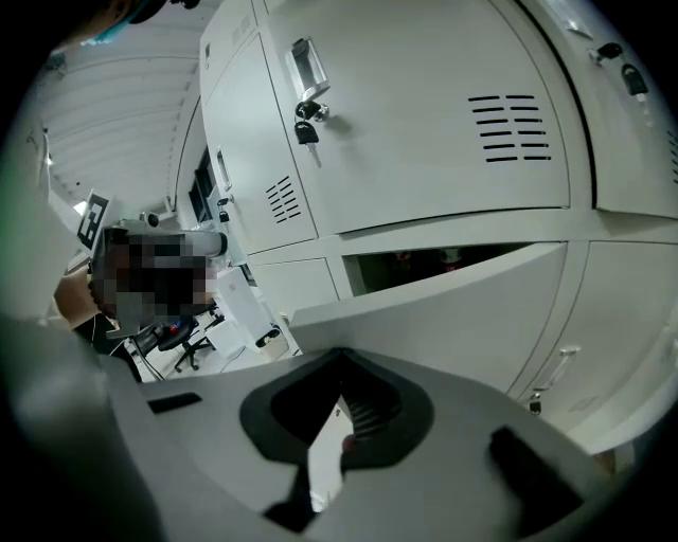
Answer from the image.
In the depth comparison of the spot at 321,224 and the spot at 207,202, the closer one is the spot at 321,224.
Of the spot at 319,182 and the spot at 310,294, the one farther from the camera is the spot at 310,294.
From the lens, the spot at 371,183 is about 151 mm away.
